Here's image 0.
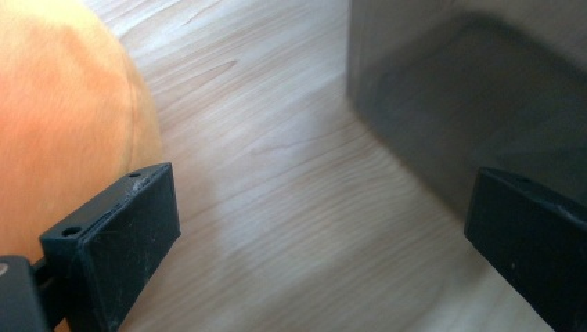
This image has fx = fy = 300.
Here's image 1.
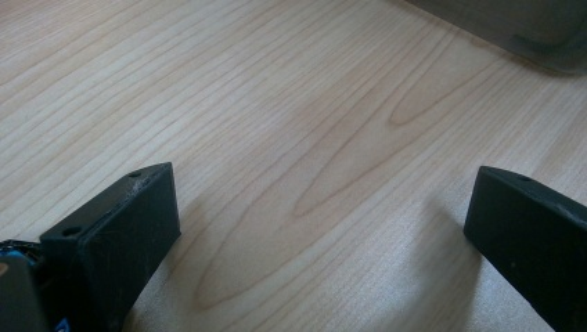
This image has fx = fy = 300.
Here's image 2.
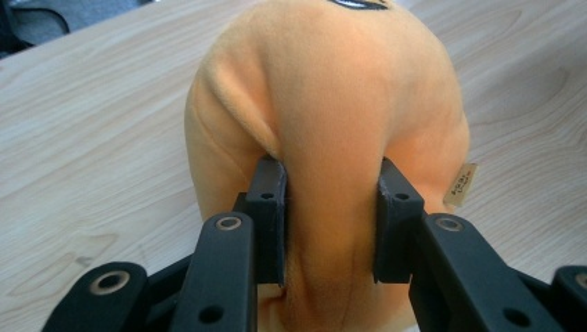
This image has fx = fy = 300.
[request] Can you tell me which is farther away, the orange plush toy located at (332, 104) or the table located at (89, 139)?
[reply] The table
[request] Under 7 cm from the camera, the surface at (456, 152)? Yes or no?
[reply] No
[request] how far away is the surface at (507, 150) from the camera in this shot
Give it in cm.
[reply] Approx. 19.0 cm
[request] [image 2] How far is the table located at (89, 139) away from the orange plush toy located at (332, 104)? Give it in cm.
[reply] Approx. 19.8 cm
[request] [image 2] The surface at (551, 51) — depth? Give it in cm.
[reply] Approx. 22.6 cm
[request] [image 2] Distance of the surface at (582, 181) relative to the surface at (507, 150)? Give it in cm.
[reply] Approx. 4.3 cm
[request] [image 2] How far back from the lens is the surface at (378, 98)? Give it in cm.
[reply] Approx. 8.3 cm
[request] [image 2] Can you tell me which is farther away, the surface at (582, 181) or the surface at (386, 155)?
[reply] The surface at (582, 181)
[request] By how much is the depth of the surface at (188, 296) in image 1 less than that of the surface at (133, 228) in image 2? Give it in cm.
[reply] 8.9 cm
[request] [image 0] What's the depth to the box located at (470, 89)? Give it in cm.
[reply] Approx. 15.8 cm
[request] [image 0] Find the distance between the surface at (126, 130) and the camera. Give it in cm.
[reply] Approx. 8.7 cm
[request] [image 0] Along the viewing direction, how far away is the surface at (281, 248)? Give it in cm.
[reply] Approx. 12.7 cm
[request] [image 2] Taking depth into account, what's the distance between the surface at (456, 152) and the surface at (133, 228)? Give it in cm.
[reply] Approx. 17.4 cm
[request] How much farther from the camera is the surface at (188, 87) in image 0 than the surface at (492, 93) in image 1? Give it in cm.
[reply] 4.3 cm
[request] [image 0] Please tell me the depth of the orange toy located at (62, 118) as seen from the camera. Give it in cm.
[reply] Approx. 7.6 cm
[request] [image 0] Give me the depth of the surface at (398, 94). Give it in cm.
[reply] Approx. 16.0 cm
